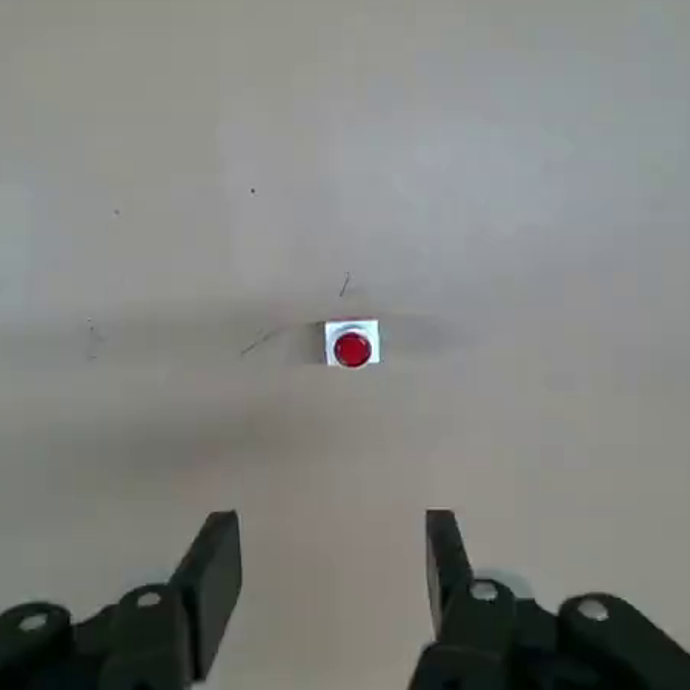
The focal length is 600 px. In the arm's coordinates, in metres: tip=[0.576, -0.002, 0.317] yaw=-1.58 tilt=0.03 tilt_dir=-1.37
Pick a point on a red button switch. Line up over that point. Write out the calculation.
Red button switch: pixel (352, 348)
Spot straight below the gripper: (348, 366)
Gap right in the image ≈ 0.003 m
Gap up in the image ≈ 0.012 m
Image right, in the arm's axes = (cos(yaw), sin(yaw)) = (cos(-1.58), sin(-1.58)) = (-0.009, -1.000)
Image up, in the arm's axes = (-sin(yaw), cos(yaw)) = (1.000, -0.009)
Move = gap right × image right + gap up × image up = 0.003 × (-0.009, -1.000) + 0.012 × (1.000, -0.009) = (0.012, -0.003) m
Goal = tip + move = (0.576, -0.002) + (0.012, -0.003) = (0.588, -0.005) m
Distance to move = √(0.012² + (-0.003)²) = 0.012 m
Lined up to begin with (within 0.02 m)? 0.012 < 0.02, so yes
